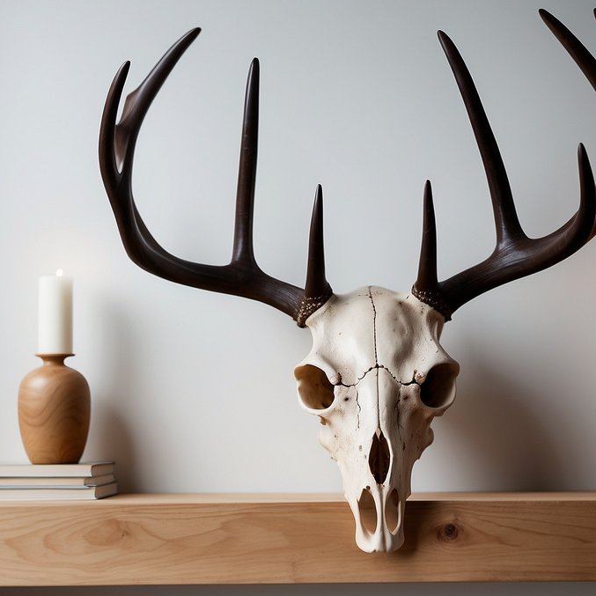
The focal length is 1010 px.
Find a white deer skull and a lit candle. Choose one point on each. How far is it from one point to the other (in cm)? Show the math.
White deer skull: pixel (376, 327), depth ~ 93.4 cm
Lit candle: pixel (55, 313), depth ~ 105.0 cm
Gap in the image plane ~ 33.5 cm
Depth gap = 105.0 - 93.4 = 11.6 cm
Straight-line distance = sqrt(gap in the image plane**2 + depth gap**2) = sqrt(33.5**2 + 11.6**2) = 35.5 cm
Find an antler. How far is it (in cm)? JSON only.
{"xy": [504, 208], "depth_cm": 97.8}
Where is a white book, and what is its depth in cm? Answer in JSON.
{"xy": [40, 493], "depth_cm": 99.8}
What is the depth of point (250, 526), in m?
0.96
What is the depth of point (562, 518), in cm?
95.8
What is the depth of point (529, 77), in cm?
112.1
